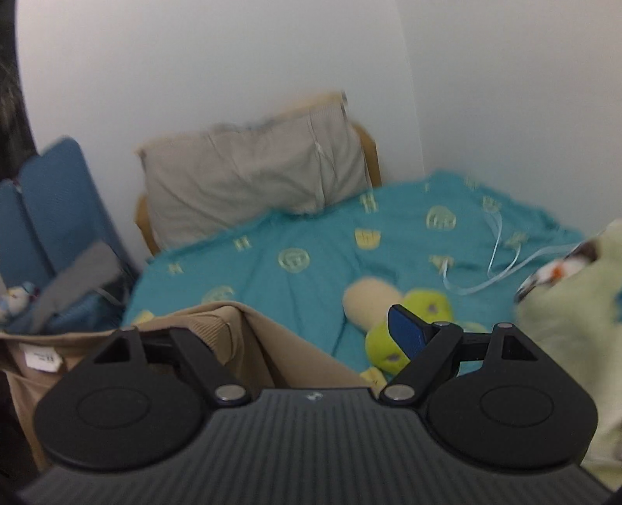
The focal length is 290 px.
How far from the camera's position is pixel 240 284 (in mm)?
606

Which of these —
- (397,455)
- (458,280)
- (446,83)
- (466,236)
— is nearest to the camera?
(397,455)

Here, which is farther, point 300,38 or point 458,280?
point 300,38

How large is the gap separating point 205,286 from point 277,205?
0.315 m

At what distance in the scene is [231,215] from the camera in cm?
81.1

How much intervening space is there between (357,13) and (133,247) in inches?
49.31

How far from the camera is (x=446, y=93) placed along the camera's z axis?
0.755 metres

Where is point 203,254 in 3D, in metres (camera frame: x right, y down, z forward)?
(-0.309, 0.028, 0.756)

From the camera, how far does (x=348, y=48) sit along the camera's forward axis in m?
0.792

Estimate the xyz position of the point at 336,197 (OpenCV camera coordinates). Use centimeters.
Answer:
(6.0, -13.5, 82.6)

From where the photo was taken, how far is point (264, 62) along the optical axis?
0.794 meters

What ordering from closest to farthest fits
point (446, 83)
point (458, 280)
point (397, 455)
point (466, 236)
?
point (397, 455), point (458, 280), point (466, 236), point (446, 83)

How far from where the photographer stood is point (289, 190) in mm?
804

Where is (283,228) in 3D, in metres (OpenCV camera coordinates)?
(-0.089, -0.041, 0.779)

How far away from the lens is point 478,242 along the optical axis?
21.76 inches

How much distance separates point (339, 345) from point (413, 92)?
88.3cm

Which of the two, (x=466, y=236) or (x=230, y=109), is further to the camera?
(x=230, y=109)

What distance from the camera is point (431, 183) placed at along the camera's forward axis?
84.5 centimetres

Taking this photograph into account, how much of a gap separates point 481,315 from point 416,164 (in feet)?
2.416

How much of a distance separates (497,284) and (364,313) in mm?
259

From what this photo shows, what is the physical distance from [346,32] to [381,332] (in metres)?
0.911

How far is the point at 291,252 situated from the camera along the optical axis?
2.218 feet
